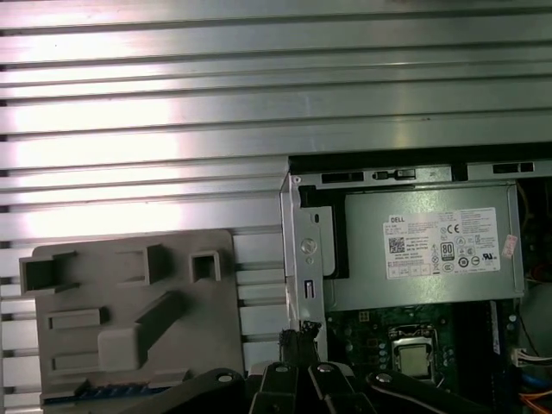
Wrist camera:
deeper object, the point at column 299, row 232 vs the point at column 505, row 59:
the point at column 505, row 59
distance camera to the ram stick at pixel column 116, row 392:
349 millimetres
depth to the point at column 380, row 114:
388 millimetres
